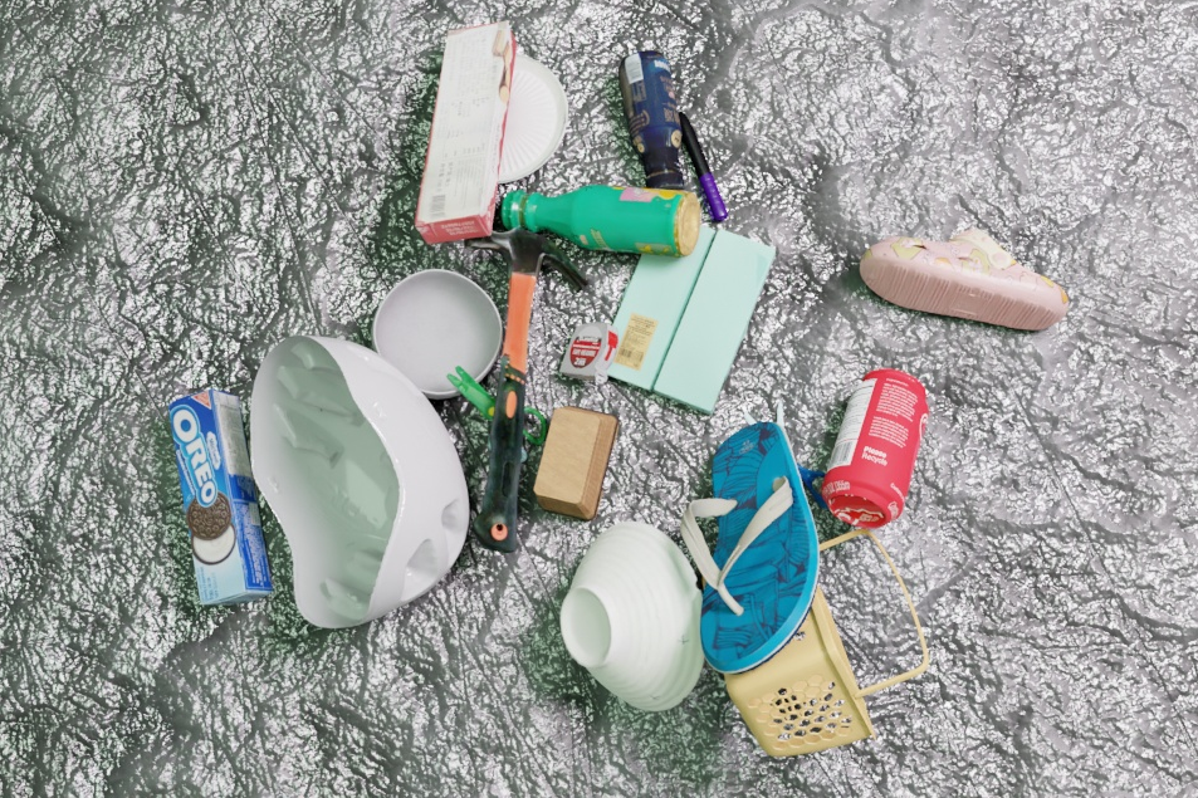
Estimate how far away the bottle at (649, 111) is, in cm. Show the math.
Edges: (642, 51), (662, 188)
Physical size parallel to the image plane ≈ 14.8 cm
Size in pixels = √((662 - 642)² + (188 - 51)²) = 138 px
Focal length ≈ 1150 px
Depth = focal length × physical size / size in pixels = 1150 × 14.8 / 138 = 123.3 cm
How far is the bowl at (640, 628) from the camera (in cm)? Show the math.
Edges: (633, 521), (633, 707)
Physical size parallel to the image plane ≈ 17.3 cm
Size in pixels = 707 - 521 = 186 px
Depth = focal length × physical size / size in pixels = 1150 × 17.3 / 186 = 107.0 cm
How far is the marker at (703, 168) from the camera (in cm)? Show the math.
Edges: (683, 111), (722, 222)
Physical size parallel to the image plane ≈ 12.5 cm
Size in pixels = √((722 - 683)² + (222 - 111)²) = 118 px
Depth = focal length × physical size / size in pixels = 1150 × 12.5 / 118 = 121.8 cm
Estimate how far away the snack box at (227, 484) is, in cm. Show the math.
Edges: (202, 390), (237, 602)
Physical size parallel to the image plane ≈ 23.0 cm
Size in pixels = √((237 - 202)² + (602 - 390)²) = 215 px
Depth = focal length × physical size / size in pixels = 1150 × 23.0 / 215 = 123.0 cm
